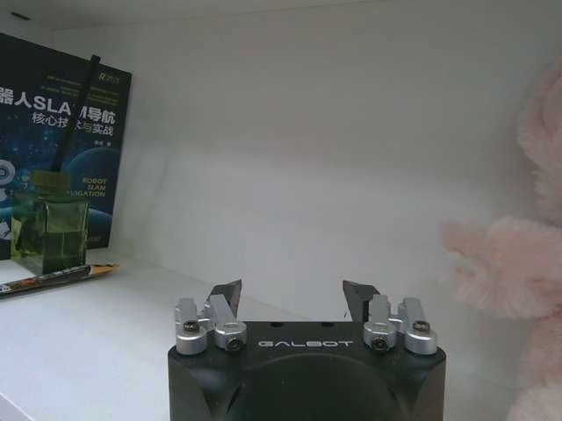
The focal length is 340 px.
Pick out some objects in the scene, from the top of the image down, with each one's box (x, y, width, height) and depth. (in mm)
- dark blue book: [0, 33, 132, 227], 437 mm
- green glass bottle: [11, 171, 78, 104], 388 mm

